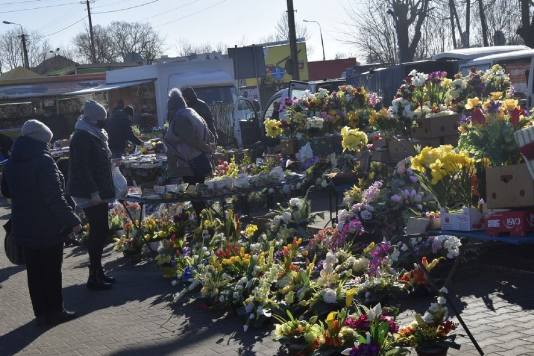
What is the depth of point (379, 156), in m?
9.523
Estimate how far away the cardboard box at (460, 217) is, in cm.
464.8
